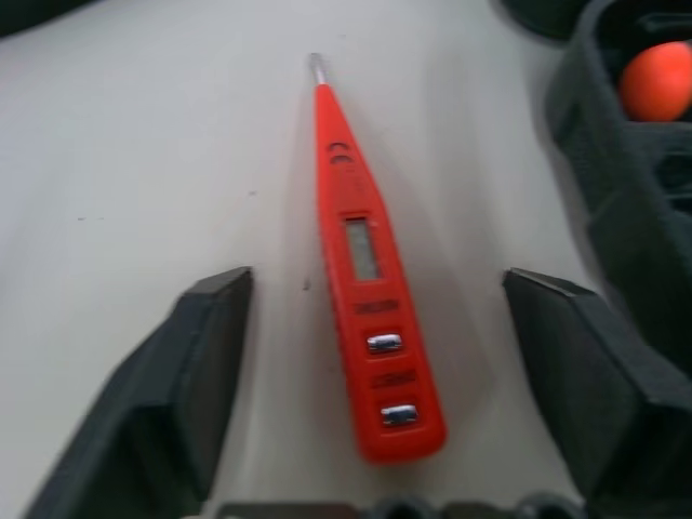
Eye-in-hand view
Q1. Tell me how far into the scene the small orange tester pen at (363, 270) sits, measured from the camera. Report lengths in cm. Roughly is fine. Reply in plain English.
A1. Its depth is about 9 cm.

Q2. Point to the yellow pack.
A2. I can't answer that: there isn't a yellow pack in the photo.

